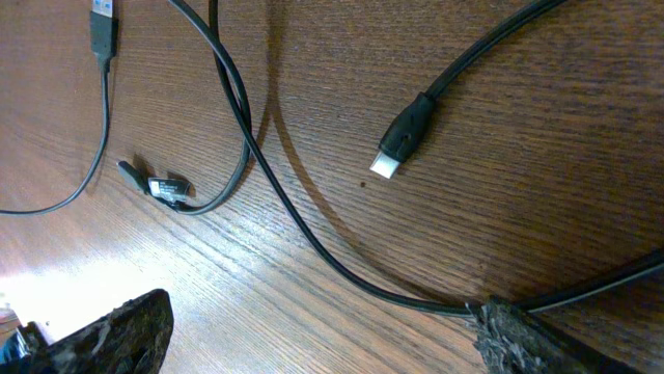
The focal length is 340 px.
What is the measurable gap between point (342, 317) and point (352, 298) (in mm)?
11

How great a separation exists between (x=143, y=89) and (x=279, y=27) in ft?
0.409

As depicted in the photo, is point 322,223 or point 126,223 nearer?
point 322,223

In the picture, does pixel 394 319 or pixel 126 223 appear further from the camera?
pixel 126 223

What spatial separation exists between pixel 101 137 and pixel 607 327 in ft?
1.024

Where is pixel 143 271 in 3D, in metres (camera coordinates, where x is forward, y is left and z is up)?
(0.250, 0.138, -0.063)

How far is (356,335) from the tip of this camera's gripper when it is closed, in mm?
46

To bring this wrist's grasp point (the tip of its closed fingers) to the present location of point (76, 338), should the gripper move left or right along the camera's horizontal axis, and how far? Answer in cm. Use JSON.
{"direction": "left", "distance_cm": 4.8}

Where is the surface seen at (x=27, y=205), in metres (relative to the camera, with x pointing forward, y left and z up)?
(0.464, 0.420, -0.026)

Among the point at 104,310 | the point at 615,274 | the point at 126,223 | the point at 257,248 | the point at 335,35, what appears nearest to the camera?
the point at 615,274

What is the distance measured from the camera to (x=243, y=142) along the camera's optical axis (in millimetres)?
155

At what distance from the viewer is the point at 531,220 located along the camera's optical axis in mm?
90

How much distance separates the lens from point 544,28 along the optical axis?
3.24 inches

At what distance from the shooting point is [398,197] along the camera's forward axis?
11.3 cm

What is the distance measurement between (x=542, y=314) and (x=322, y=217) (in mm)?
78

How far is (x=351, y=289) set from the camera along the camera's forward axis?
0.429 feet

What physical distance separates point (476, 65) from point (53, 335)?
63.1 cm

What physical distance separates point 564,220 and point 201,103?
0.164 meters

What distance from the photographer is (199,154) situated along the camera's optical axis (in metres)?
0.183

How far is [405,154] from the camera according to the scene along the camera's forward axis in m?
0.105

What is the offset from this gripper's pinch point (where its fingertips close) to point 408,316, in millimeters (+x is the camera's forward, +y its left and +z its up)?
(22, -28, -10)

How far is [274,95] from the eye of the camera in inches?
5.62

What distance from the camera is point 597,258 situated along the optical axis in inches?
3.23

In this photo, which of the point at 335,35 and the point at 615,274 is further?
the point at 335,35

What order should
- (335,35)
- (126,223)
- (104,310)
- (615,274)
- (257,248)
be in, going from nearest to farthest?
(615,274), (335,35), (257,248), (126,223), (104,310)

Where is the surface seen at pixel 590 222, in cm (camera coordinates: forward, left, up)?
(8.2, -6.4, -0.9)

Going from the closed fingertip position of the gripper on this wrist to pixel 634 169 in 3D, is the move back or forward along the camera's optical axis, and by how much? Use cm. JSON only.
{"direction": "back", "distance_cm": 1.9}
